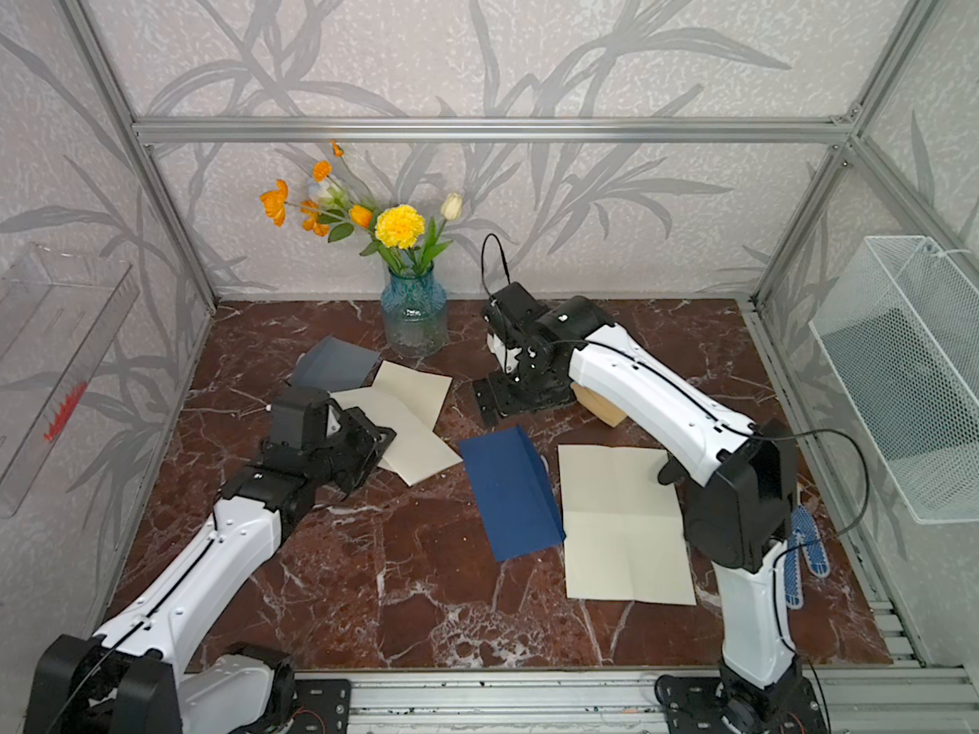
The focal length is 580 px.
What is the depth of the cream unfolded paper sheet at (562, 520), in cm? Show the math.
True size ≈ 24.9 cm
Edges: (559, 444), (566, 595)
Size in pixels = sqrt((566 - 559)^2 + (595 - 444)^2) = 151 px
Depth = focal length * true size / size in pixels = 580 * 24.9 / 151 = 95.6 cm
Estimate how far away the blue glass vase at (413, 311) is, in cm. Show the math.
True size ≈ 12.0 cm
Edges: (380, 311), (446, 311)
Size in pixels = 446 - 380 = 66 px
Depth = focal length * true size / size in pixels = 580 * 12.0 / 66 = 105.5 cm
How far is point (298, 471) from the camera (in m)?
0.648
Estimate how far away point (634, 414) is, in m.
0.583
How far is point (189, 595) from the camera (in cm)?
47.3
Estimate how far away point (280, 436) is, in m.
0.649
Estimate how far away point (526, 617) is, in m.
0.828
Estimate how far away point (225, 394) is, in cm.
108.3
